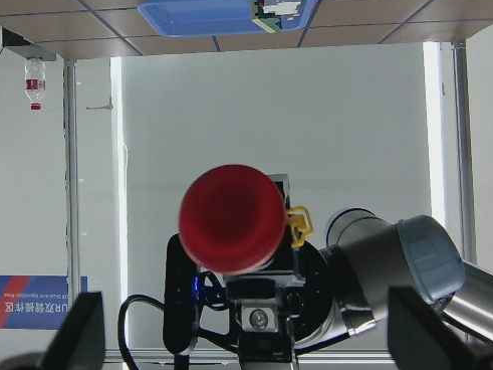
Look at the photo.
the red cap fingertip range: 5.5 cm
